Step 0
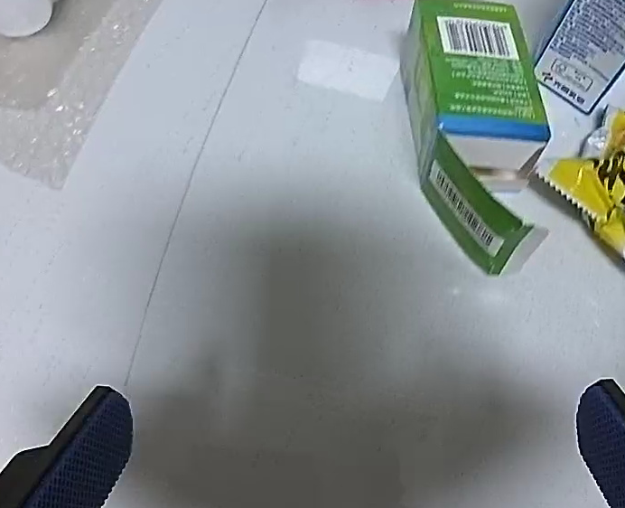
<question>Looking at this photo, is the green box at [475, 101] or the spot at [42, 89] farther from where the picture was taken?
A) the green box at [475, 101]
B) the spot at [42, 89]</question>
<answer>B) the spot at [42, 89]</answer>
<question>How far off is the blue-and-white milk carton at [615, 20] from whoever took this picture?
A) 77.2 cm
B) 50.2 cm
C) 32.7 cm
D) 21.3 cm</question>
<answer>D) 21.3 cm</answer>
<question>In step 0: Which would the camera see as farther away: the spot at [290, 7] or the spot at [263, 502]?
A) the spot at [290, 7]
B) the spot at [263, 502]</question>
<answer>A) the spot at [290, 7]</answer>
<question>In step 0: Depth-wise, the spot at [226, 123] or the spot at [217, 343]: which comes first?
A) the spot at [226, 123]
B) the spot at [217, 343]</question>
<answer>B) the spot at [217, 343]</answer>
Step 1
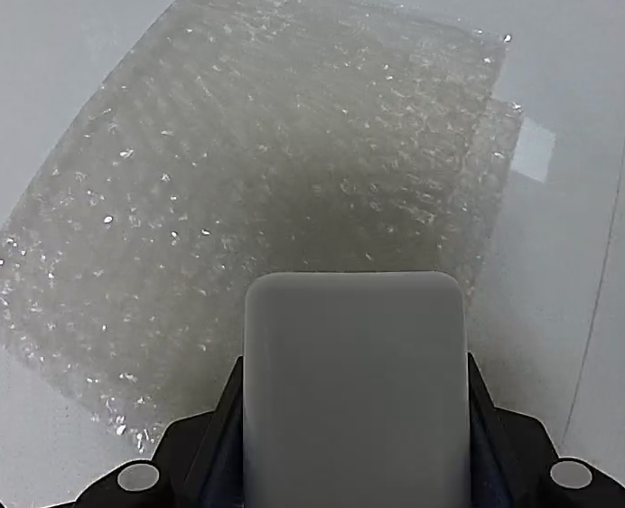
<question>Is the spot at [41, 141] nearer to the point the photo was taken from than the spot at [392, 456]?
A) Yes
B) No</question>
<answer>B) No</answer>
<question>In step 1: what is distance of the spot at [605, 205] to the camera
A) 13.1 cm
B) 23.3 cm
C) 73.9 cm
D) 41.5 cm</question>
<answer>B) 23.3 cm</answer>
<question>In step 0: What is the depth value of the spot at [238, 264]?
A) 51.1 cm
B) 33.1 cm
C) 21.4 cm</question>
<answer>C) 21.4 cm</answer>
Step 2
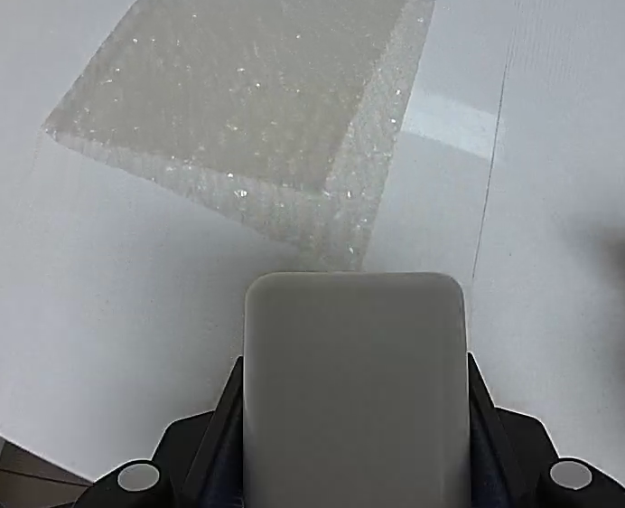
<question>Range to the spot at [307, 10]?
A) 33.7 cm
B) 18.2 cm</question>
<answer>A) 33.7 cm</answer>
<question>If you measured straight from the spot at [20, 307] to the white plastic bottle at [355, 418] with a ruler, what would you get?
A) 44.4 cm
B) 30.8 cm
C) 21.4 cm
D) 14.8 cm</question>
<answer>C) 21.4 cm</answer>
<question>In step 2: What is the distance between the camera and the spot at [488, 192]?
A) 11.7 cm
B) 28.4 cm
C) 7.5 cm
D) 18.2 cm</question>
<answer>B) 28.4 cm</answer>
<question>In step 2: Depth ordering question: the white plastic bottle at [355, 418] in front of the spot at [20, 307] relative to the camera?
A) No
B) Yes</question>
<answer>B) Yes</answer>
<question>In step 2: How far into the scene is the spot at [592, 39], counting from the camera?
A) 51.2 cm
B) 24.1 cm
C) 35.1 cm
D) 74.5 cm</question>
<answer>C) 35.1 cm</answer>
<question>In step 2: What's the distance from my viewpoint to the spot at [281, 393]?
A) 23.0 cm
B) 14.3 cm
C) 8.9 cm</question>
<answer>C) 8.9 cm</answer>
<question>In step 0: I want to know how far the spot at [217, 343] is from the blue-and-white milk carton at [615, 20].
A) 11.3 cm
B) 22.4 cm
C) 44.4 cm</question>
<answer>B) 22.4 cm</answer>
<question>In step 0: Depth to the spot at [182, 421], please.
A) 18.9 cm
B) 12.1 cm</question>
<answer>A) 18.9 cm</answer>
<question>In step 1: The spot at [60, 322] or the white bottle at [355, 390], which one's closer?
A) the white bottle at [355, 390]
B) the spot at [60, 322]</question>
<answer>A) the white bottle at [355, 390]</answer>
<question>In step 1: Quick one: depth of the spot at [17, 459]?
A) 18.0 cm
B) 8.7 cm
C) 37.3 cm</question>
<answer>A) 18.0 cm</answer>
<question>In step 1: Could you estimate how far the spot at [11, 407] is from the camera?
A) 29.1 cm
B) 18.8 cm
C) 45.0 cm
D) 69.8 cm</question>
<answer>B) 18.8 cm</answer>
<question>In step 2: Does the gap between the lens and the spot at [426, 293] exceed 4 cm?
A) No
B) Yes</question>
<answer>B) Yes</answer>
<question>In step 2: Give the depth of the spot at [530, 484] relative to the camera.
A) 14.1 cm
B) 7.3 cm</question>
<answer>B) 7.3 cm</answer>
